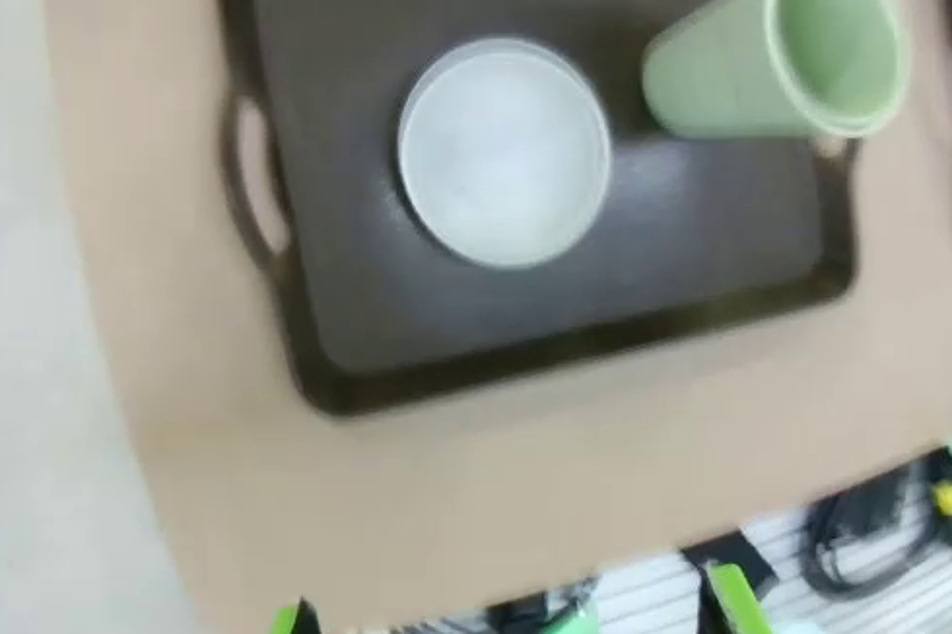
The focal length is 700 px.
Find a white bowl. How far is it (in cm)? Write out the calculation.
Position in the image: (502, 139)
Opposite edges: (505, 39), (505, 267)
Size in pixels = 267 - 39 = 228 px
Actual size ≈ 14.1 cm
Distance = focal length · actual size / size in pixels = 700 · 14.1 / 228 = 43.3 cm
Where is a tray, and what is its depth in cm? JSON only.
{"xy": [717, 232], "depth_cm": 48.1}
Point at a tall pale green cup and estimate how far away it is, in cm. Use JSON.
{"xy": [799, 51], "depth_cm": 33.9}
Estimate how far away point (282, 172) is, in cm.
39.3
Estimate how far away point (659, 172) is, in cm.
46.0
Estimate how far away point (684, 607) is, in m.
0.732
